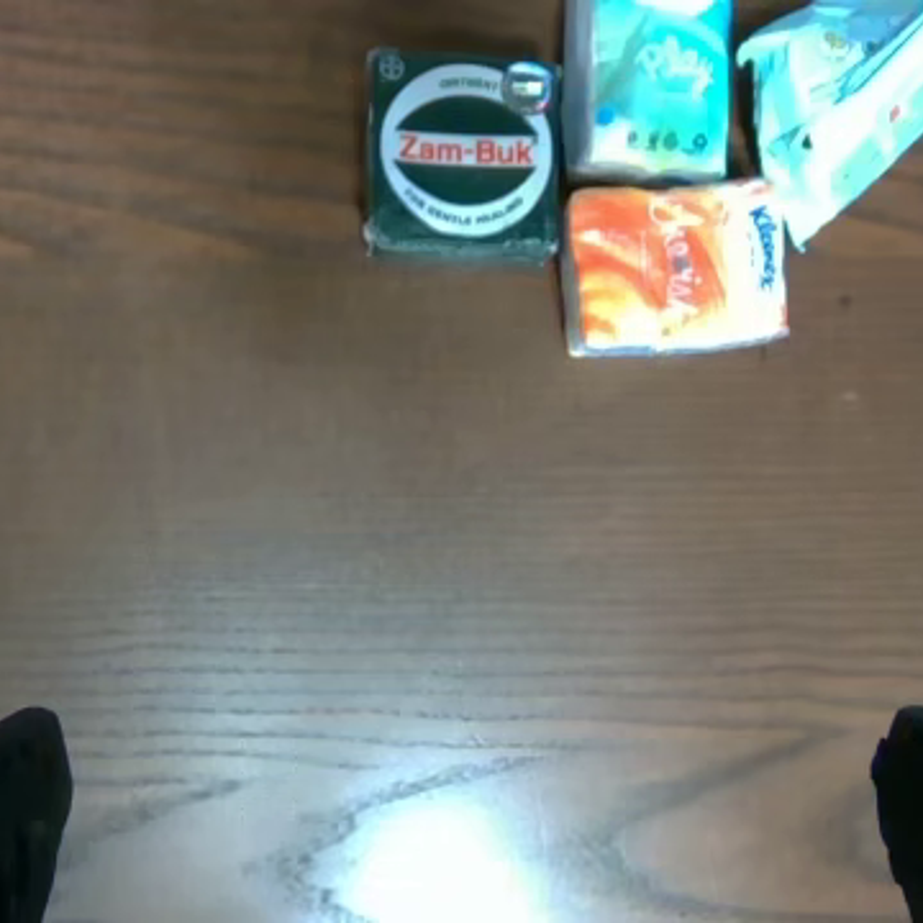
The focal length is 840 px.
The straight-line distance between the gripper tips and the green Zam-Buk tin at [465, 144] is 22.2 cm.
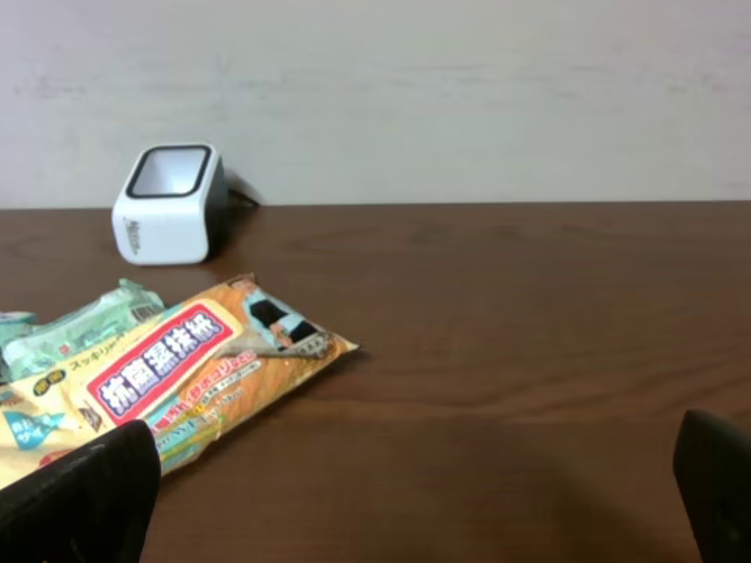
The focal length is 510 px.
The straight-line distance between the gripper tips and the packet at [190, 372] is 24.1 cm.
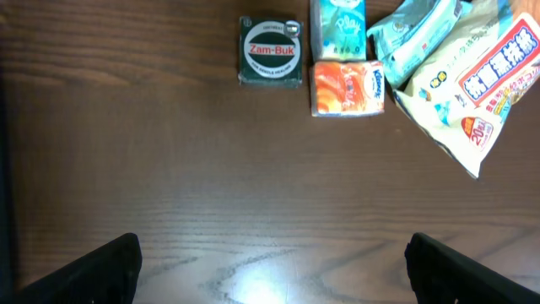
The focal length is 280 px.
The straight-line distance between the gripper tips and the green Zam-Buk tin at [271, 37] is 22.8 cm.
